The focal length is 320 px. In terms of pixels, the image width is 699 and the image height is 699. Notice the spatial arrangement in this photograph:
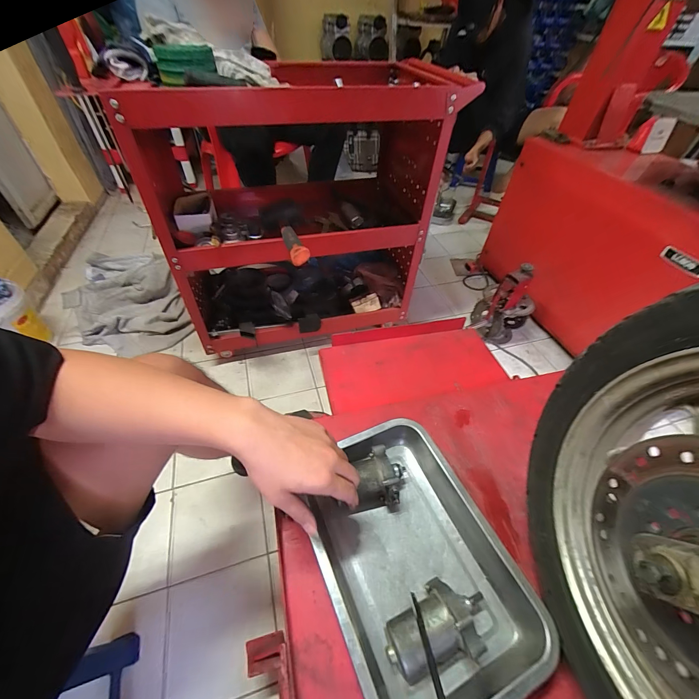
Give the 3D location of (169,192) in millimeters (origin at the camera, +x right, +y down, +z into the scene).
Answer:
(-511, -445, 907)

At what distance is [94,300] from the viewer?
1.189 m

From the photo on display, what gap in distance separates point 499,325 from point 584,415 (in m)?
0.767

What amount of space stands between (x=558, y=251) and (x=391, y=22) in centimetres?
166.8

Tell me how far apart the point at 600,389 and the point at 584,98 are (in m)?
1.121

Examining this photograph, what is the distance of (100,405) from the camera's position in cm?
30.4

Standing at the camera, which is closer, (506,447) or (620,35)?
(506,447)

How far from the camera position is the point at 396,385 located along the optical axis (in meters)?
0.601

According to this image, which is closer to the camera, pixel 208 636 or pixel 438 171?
pixel 208 636

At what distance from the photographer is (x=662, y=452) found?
260 millimetres

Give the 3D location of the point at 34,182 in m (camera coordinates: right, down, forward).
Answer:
(-1.380, -0.732, 1.399)

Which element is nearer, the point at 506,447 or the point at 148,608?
the point at 506,447

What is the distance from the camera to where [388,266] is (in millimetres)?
1085

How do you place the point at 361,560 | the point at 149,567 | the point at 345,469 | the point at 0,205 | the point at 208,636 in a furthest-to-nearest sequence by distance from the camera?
the point at 0,205 → the point at 149,567 → the point at 208,636 → the point at 361,560 → the point at 345,469

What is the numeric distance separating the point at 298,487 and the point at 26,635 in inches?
10.98

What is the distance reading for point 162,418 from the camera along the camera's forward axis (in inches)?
12.11

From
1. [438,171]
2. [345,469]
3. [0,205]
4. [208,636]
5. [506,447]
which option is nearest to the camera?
[345,469]

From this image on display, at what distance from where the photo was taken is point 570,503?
0.368 meters

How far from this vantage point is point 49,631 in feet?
1.026

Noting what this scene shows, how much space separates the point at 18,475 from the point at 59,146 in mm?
1908

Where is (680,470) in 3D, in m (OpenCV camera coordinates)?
(0.252, 0.092, 0.243)

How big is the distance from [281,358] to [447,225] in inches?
47.98

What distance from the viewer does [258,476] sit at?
1.028 ft
